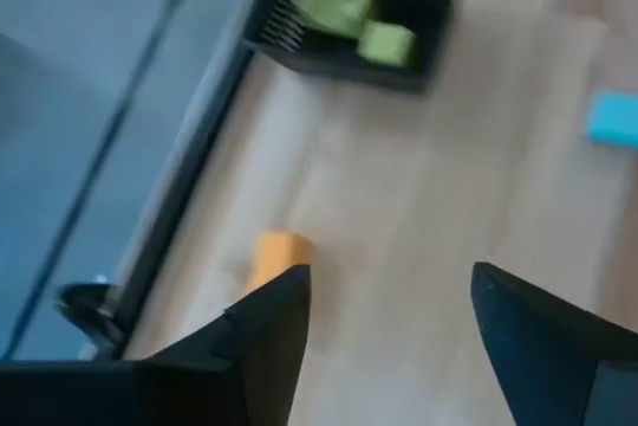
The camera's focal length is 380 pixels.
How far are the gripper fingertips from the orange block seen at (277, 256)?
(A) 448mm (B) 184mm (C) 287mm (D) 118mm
B
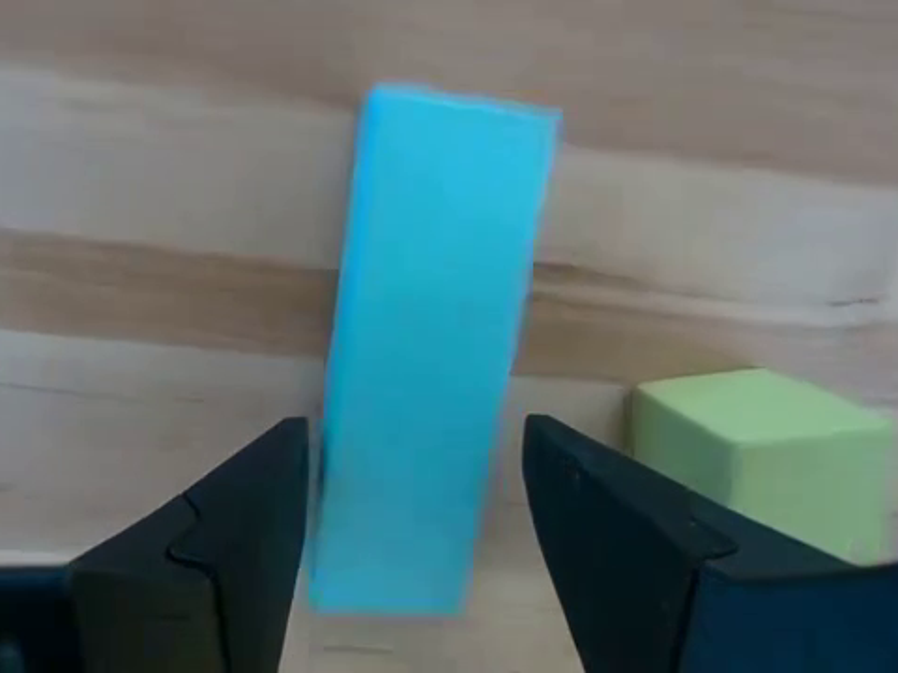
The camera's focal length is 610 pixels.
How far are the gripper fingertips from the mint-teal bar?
18mm
